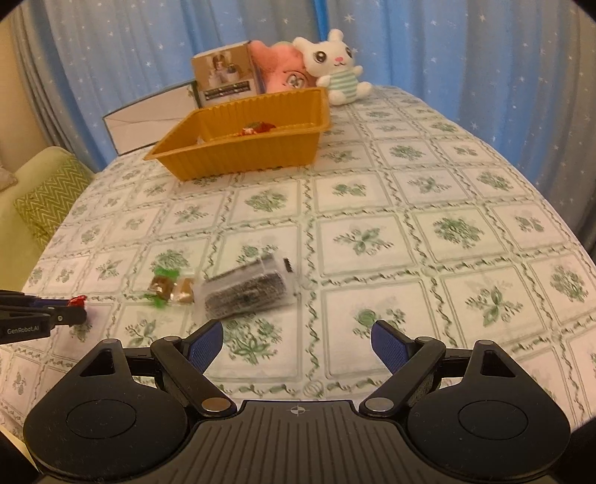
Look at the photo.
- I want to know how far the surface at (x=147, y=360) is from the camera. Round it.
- 0.08 metres from the camera.
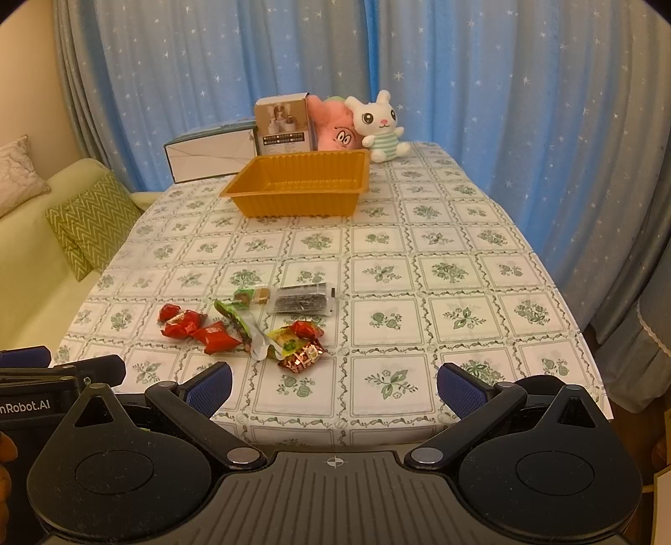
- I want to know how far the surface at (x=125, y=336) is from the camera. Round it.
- 0.39 metres from the camera.
